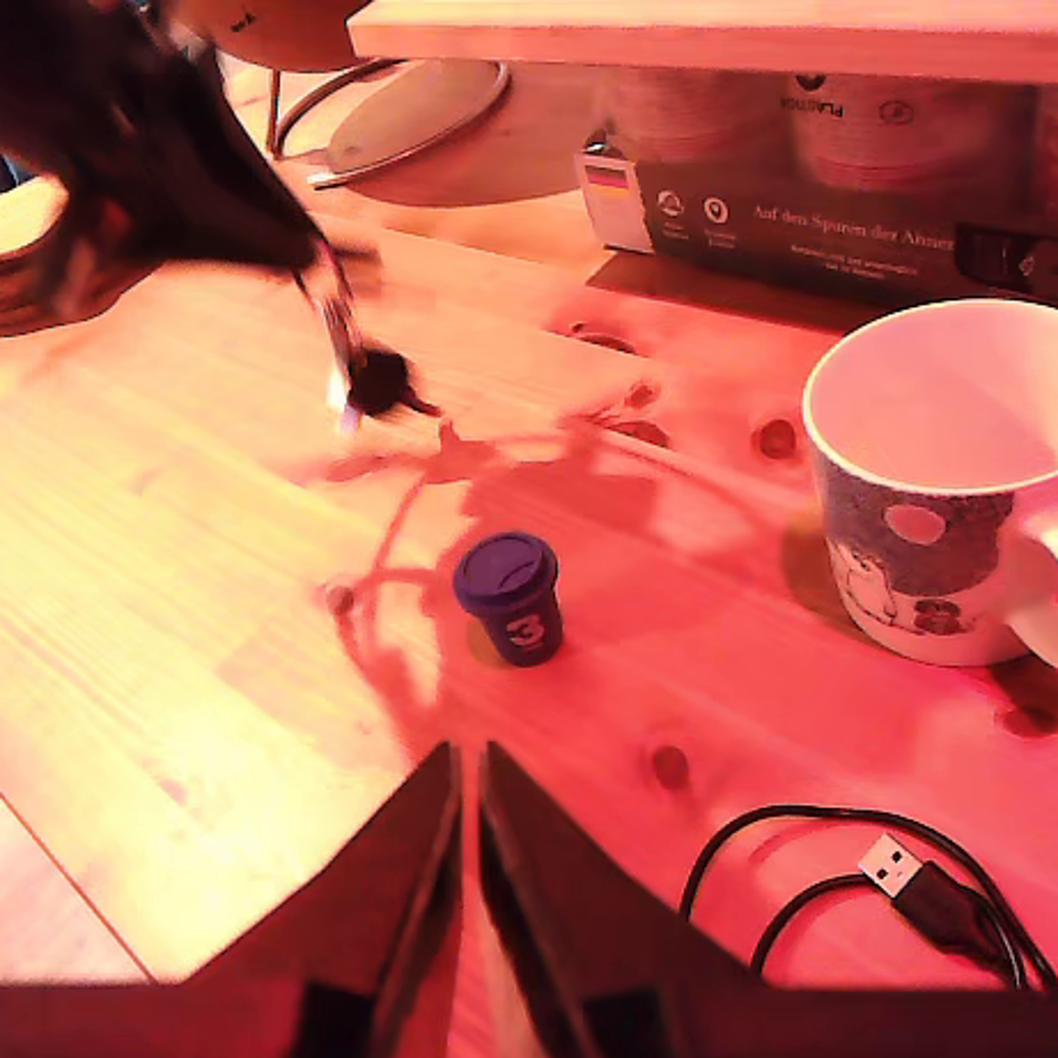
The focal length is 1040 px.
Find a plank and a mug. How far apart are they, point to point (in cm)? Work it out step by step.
Plank: pixel (965, 40), depth ≈ 32.3 cm
Mug: pixel (965, 423), depth ≈ 33.3 cm
Offset across the image ≈ 11.7 cm
Depth offset = 33.3 - 32.3 = 1.0 cm
Straight-line distance = sqrt(offset across the image^2 + depth offset^2) = sqrt(11.7^2 + 1.0^2) = 11.7 cm
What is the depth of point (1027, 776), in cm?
29.7
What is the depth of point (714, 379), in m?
0.461
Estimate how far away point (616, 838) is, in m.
0.322
